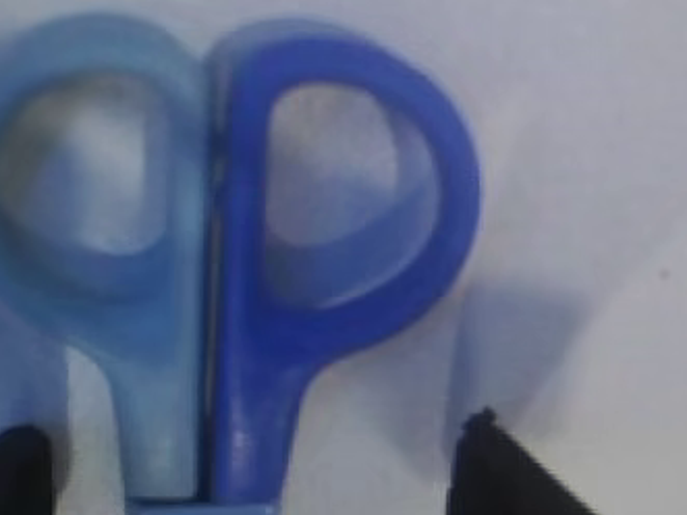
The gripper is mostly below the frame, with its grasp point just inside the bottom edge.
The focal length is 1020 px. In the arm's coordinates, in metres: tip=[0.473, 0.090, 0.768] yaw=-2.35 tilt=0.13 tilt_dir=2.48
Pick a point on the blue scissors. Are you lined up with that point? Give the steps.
Blue scissors: at (202, 347)
Going straight down, the gripper lands at: (253, 499)
Gap right in the image ~ -0.006 m
Gap up in the image ~ 0.023 m
Image right, in the arm's axes = (cos(yaw), sin(yaw)) = (cos(-2.35), sin(-2.35)) = (-0.703, -0.711)
Image up, in the arm's axes = (-sin(yaw), cos(yaw)) = (0.711, -0.703)
Move = gap right * image right + gap up * image up = -0.006 * (-0.703, -0.711) + 0.023 * (0.711, -0.703) = (0.021, -0.012) m
Target = tip + move = (0.473, 0.090) + (0.021, -0.012) = (0.494, 0.078) m
Distance to move = sqrt(0.021**2 + (-0.012)**2) = 0.024 m
Lined up (within 0.02 m)? 0.024 >= 0.02, so no
